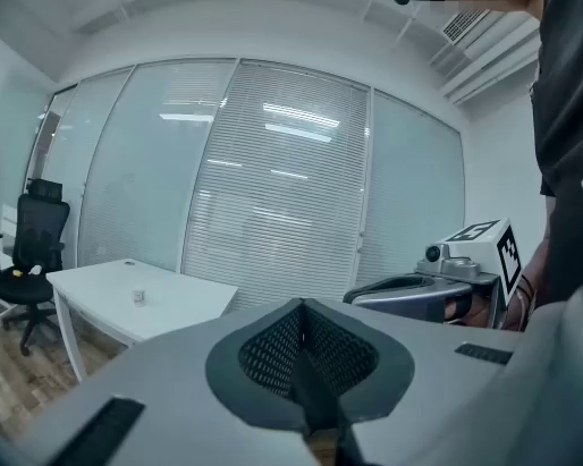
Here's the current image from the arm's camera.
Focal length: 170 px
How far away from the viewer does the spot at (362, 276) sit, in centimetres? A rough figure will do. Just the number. 105
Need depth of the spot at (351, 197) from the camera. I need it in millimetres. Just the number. 1039
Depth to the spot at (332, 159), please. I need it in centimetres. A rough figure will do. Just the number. 102
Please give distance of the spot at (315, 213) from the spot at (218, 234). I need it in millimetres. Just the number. 601
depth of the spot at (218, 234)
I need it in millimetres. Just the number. 988
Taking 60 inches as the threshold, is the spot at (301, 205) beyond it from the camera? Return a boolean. False
